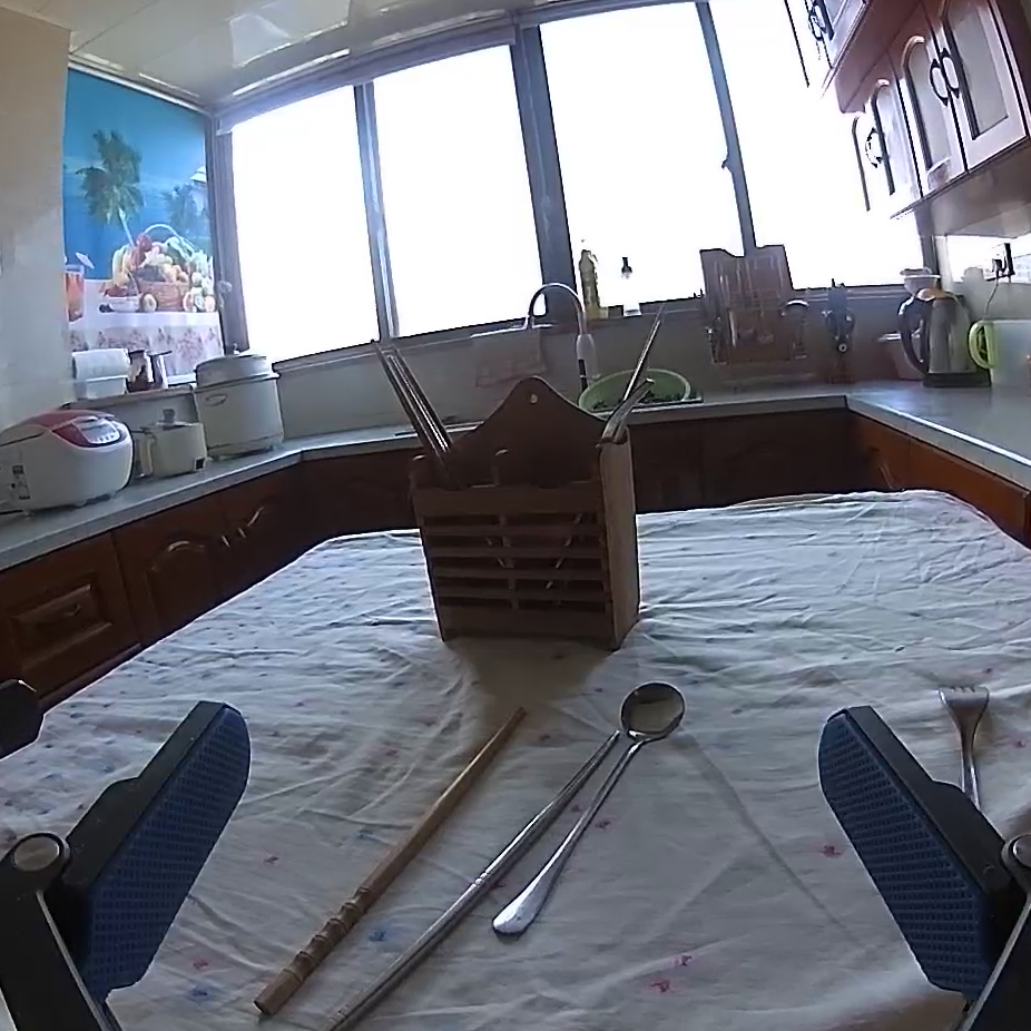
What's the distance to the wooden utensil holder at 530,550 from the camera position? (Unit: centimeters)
47.7 cm
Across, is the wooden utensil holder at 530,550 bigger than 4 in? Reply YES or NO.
YES
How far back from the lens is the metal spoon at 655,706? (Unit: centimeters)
35.6 cm
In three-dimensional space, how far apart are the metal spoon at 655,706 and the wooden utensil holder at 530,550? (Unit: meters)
0.159 m
